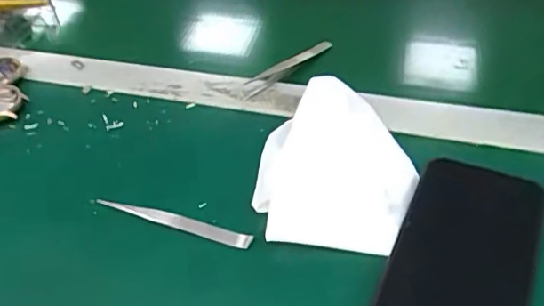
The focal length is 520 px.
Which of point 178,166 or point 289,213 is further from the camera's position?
point 178,166

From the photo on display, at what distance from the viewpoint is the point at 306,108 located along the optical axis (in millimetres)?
369

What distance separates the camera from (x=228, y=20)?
5.443 feet

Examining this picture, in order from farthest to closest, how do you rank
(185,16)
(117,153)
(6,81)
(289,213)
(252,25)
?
(252,25) → (185,16) → (6,81) → (117,153) → (289,213)

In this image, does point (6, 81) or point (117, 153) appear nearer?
point (117, 153)

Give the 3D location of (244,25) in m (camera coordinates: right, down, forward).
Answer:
(-0.093, -0.423, 1.730)

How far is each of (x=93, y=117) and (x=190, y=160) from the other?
3.40 inches

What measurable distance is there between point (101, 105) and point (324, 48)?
0.20 m

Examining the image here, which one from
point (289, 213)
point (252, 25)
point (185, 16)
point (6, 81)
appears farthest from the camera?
point (252, 25)

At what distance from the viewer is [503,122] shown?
0.39 metres

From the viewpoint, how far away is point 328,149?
14.75 inches

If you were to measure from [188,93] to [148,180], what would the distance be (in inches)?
3.17

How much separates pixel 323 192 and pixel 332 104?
0.211ft

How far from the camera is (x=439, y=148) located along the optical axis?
37.3 centimetres

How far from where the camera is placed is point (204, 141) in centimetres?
43.3

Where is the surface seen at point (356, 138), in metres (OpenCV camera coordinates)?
(0.061, -0.011, 0.377)

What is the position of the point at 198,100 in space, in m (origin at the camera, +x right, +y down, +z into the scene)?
(-0.062, -0.045, 0.442)

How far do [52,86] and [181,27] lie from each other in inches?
44.24

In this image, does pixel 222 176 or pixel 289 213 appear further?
pixel 222 176

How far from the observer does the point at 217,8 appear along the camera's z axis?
4.904 ft

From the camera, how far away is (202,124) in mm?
429

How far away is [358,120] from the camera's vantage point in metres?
0.37
